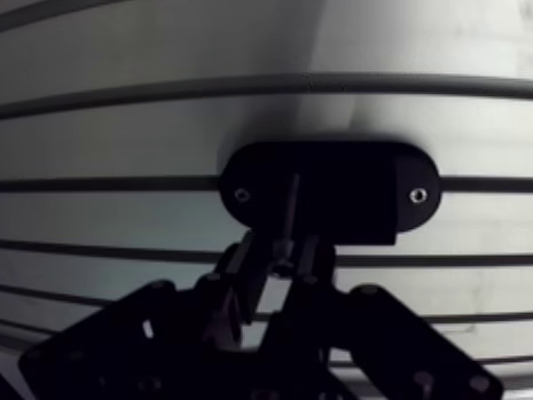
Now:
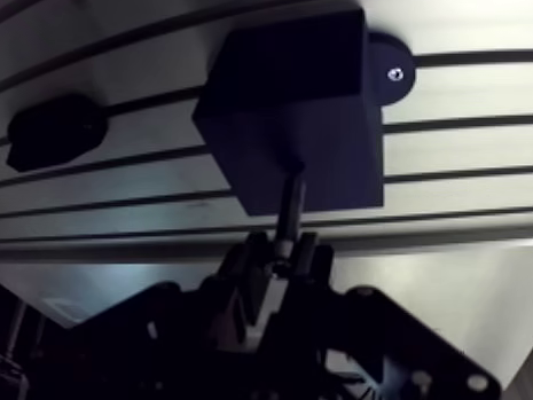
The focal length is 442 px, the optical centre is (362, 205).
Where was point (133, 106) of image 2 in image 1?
[484, 185]
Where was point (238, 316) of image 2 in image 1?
on the gripper
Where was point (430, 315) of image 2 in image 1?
out of view
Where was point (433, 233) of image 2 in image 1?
out of view
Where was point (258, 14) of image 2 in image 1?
out of view
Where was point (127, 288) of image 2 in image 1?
out of view
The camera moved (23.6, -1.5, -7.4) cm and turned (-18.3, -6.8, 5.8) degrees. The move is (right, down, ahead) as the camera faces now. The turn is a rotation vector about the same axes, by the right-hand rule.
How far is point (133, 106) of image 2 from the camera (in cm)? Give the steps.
In image 1: (484, 185)
Lens distortion: too large to triangulate
Depth by eye ~ 26.5 cm
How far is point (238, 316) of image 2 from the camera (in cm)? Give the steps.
In image 1: it moves with the camera, so can't triangulate
Depth by eye ~ 13.5 cm
